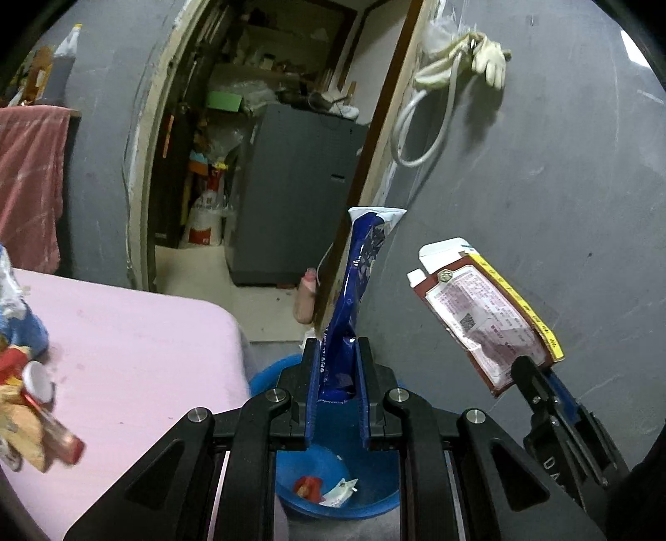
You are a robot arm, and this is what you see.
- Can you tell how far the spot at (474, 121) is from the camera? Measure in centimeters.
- 54.7 centimeters.
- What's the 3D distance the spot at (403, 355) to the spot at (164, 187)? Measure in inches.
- 57.1 inches.
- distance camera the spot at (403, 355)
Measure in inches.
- 30.9 inches.
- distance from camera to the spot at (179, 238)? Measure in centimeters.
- 134.7 centimeters.
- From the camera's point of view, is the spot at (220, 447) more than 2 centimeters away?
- Yes.
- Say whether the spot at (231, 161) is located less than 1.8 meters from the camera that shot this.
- Yes.
